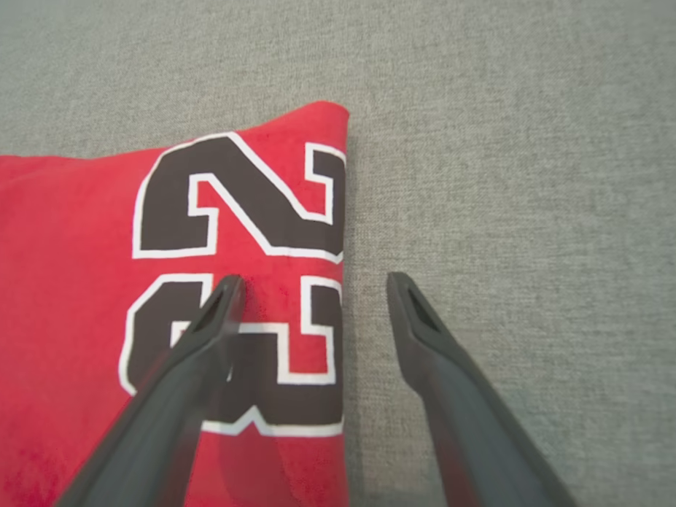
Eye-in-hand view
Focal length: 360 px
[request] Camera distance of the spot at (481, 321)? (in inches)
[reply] Estimated at 4.7 inches.
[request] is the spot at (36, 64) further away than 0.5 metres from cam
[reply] No
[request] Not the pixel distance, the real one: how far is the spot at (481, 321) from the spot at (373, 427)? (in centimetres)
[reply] ~4.9 centimetres
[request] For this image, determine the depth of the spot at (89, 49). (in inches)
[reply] The depth is 8.1 inches.
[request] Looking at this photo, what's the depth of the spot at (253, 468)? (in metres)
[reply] 0.098 metres, roughly.
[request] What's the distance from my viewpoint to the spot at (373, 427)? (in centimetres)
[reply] Maybe 11.7 centimetres.
